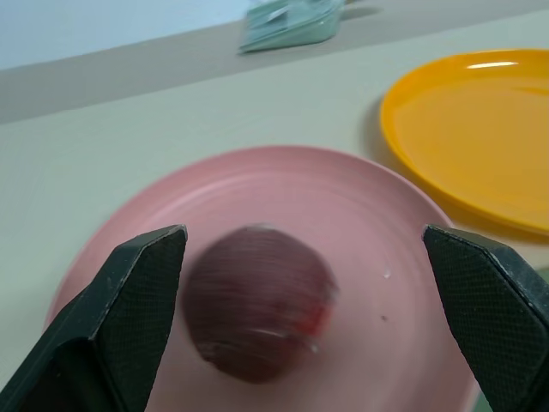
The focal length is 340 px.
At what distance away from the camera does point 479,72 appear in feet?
0.96

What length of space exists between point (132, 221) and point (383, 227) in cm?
15.3

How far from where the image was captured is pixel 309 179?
0.745 ft

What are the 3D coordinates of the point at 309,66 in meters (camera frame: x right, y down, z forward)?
(0.038, -0.156, 0.374)

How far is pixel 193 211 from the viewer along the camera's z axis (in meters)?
0.22

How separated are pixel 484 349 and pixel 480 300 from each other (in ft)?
0.04

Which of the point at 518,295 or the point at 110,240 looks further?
the point at 110,240

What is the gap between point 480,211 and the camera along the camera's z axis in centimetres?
18.5

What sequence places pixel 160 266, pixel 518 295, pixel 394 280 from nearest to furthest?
pixel 518 295, pixel 160 266, pixel 394 280

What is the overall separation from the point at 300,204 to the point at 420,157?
0.300ft

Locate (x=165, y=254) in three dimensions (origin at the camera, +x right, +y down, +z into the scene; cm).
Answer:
(-2.8, 1.2, 8.7)

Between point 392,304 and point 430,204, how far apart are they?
5.8 cm

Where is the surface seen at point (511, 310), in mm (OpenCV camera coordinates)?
(45, 20, 64)

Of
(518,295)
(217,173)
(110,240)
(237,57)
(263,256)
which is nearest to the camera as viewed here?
(518,295)

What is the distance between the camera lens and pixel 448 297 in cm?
8.9

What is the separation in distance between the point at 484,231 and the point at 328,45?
1.016 ft

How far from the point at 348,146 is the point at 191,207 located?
123mm

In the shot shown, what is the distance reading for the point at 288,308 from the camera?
12.3cm

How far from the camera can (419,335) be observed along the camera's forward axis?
0.478ft

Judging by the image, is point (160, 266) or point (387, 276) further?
point (387, 276)

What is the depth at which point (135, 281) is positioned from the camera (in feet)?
0.23

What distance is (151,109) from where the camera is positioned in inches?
13.95

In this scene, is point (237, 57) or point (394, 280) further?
point (237, 57)
